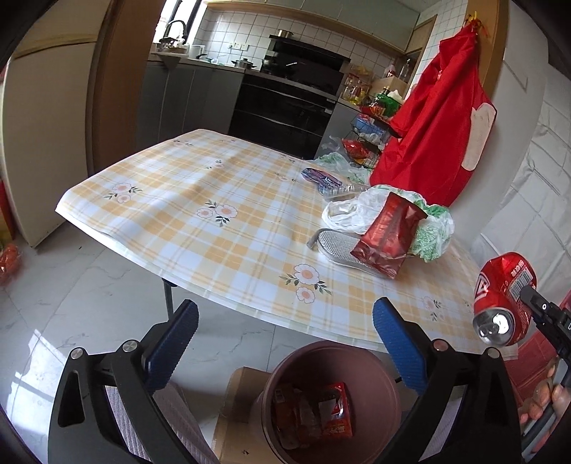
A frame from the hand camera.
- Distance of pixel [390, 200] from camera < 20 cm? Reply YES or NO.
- NO
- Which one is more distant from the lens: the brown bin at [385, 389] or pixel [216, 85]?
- Between the brown bin at [385, 389] and pixel [216, 85], the object deeper in the scene is pixel [216, 85].
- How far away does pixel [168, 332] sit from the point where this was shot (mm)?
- Looking through the camera, pixel [168, 332] is about 77 mm away.
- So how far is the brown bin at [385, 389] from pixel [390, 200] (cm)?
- The direct distance between the brown bin at [385, 389] and pixel [390, 200] works out to 35.9 cm.
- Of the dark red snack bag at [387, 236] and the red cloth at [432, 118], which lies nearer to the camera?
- Of the dark red snack bag at [387, 236] and the red cloth at [432, 118], nearest the camera position is the dark red snack bag.
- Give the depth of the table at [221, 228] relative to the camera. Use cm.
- Measured from the camera, the table at [221, 228] is 33.0 cm away.
